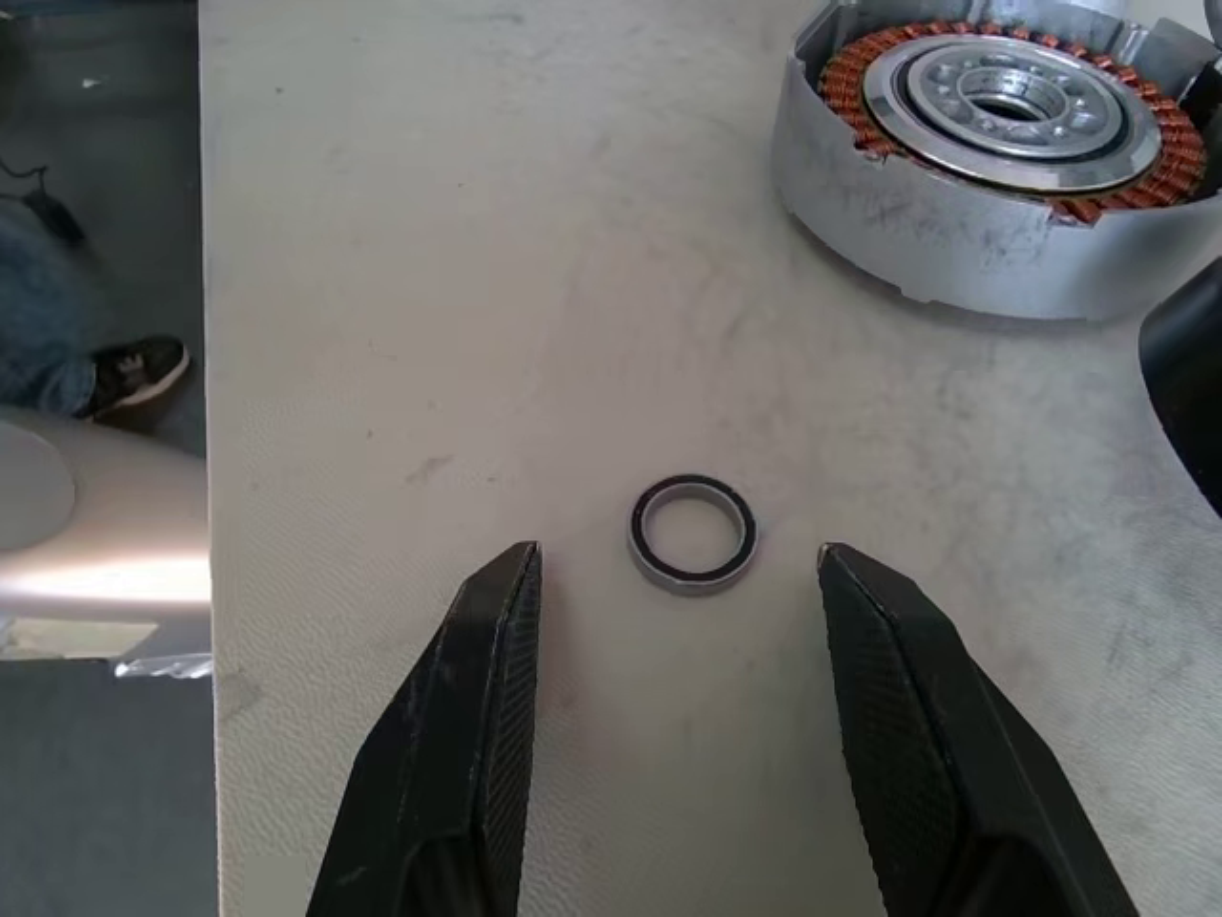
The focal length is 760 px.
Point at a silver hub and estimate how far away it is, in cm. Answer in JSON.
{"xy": [1012, 113], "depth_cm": 16.0}
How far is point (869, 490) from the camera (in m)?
0.126
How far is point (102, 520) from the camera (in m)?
0.289
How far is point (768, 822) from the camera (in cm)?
9.5
